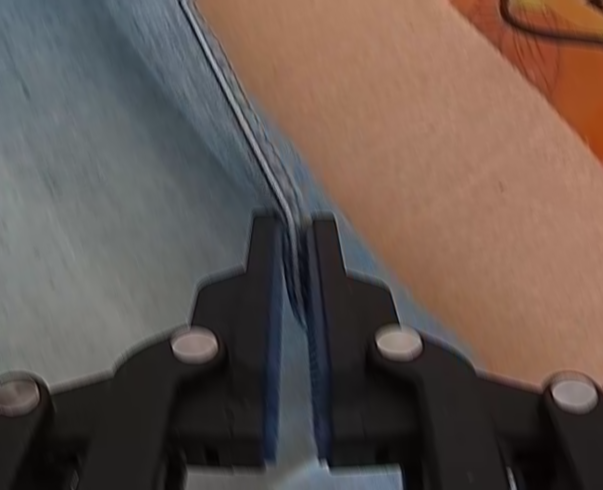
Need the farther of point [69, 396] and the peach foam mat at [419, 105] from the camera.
the peach foam mat at [419, 105]
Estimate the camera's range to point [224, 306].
approx. 0.095 metres
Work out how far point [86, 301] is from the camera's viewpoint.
approx. 0.155 metres
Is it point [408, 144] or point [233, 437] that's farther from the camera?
point [408, 144]
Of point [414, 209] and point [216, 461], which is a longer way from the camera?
point [414, 209]
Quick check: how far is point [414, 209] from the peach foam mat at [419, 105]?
approx. 0.036 metres
